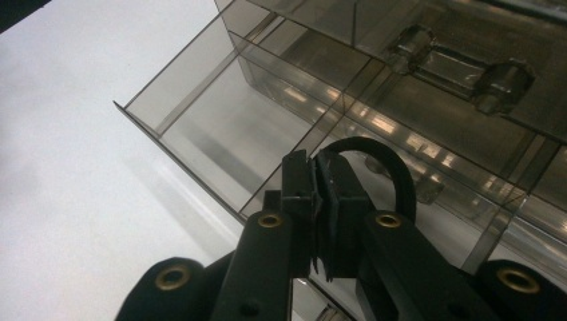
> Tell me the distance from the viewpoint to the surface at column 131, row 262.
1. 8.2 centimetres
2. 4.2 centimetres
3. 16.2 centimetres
3
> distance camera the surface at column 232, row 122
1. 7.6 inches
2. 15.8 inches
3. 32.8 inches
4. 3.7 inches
1
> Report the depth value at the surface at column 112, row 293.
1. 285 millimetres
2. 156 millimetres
2
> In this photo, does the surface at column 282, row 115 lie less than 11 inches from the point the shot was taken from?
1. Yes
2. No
1
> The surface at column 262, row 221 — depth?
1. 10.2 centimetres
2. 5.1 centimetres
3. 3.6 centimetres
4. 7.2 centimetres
4
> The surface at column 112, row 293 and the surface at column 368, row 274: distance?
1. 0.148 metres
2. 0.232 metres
1
